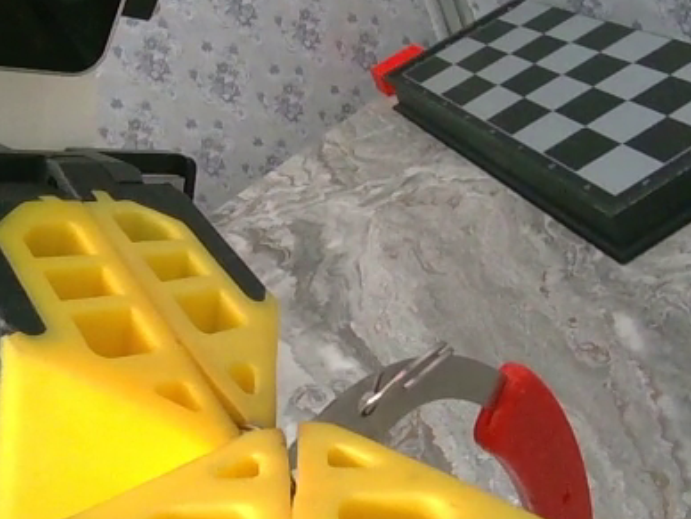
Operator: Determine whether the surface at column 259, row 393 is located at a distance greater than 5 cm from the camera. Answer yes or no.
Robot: Yes.
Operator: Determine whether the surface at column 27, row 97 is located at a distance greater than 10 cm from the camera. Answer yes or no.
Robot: Yes.
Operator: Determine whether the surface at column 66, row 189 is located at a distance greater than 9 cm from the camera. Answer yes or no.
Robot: Yes.
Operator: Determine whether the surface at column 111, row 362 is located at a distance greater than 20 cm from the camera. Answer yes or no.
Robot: No.
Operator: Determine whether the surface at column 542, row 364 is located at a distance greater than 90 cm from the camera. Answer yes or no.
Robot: No.
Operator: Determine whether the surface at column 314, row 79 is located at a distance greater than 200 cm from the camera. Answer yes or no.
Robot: No.
